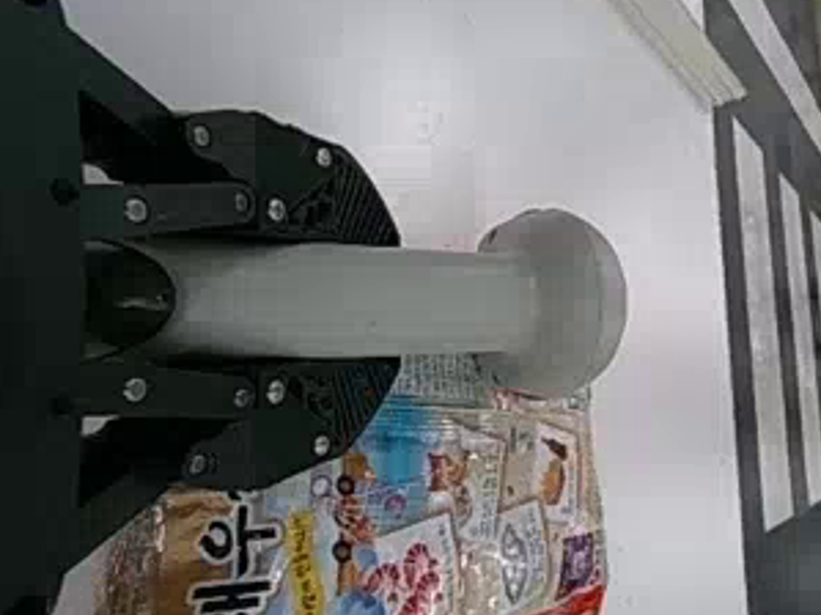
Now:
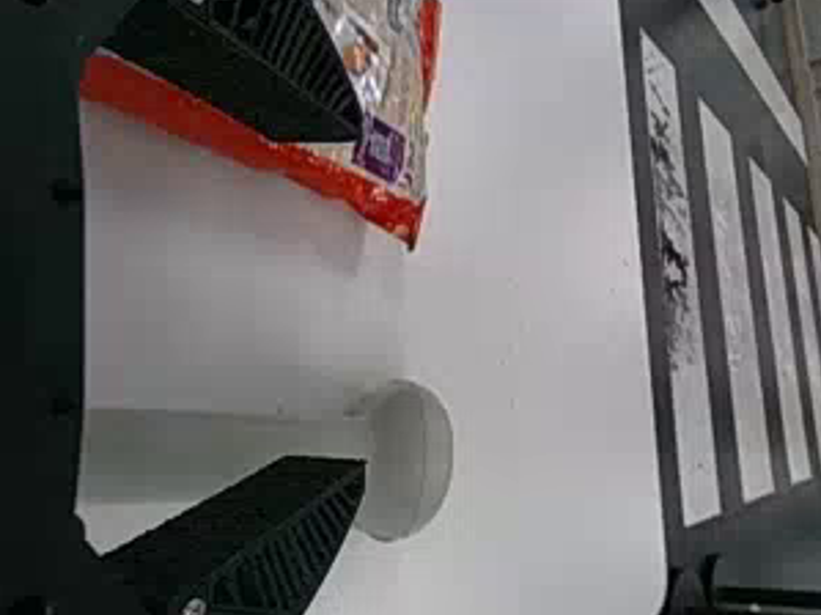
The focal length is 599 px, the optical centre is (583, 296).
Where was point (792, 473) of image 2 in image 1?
[810, 494]
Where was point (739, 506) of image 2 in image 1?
[761, 535]
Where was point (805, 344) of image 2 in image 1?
out of view
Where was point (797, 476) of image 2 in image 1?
[815, 496]
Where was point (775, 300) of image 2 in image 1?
[800, 319]
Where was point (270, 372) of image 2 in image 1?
out of view
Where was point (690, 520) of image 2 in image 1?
hidden
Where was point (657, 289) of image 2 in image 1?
hidden
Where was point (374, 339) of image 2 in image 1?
out of view
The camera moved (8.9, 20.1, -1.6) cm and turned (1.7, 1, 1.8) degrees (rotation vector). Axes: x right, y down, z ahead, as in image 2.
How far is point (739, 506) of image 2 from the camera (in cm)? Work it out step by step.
In image 1: (761, 535)
Lens distortion: small
Corrected for the turn = (761, 535) rotated by (-1.7, -1, -1.8) degrees = (760, 549)
Disparity in y = 549 - 506 = 43 px
Pixels from centre = 549 - 296 = 253 px
Depth = (focal length · move down - pixels from centre · move ahead) / disparity = (599 · 20.1 - 253 · (-1.6)) / 43 = (12039.9 - (-404.8)) / 43 = 12444.7 / 43 = 289.4 cm
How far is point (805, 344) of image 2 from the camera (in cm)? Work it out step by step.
In image 1: out of view, so can't triangulate
Depth ≈ 473.5 cm
